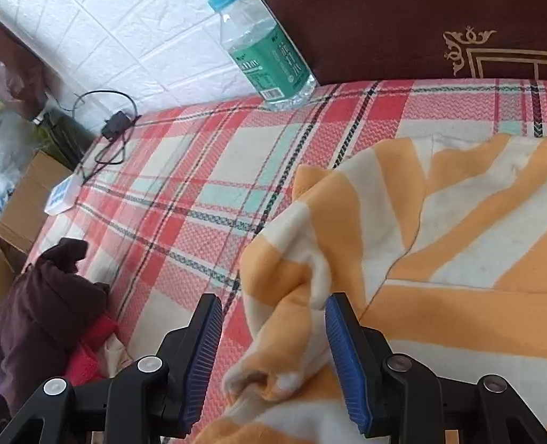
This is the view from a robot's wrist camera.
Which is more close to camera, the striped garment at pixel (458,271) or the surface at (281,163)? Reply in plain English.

Of the striped garment at pixel (458,271) and the surface at (281,163), the one in front from the camera's view is the striped garment at pixel (458,271).

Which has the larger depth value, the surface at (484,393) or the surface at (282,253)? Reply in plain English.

Ranking the surface at (484,393) and the surface at (282,253) by depth, the farther comes out as the surface at (282,253).

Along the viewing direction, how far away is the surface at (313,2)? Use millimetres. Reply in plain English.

The depth of the surface at (313,2) is 248 mm.

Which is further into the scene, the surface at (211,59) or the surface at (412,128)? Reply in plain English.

Out of the surface at (211,59) and the surface at (412,128), the one further from the camera is the surface at (211,59).

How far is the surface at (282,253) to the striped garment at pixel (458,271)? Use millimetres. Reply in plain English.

The surface at (282,253) and the striped garment at pixel (458,271) are 84 mm apart.

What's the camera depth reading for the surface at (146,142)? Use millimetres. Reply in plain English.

The estimated depth of the surface at (146,142) from the camera is 536 mm.

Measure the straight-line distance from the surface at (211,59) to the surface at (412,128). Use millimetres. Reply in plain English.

Measured in 3D, the distance from the surface at (211,59) to the surface at (412,128) is 313 mm.

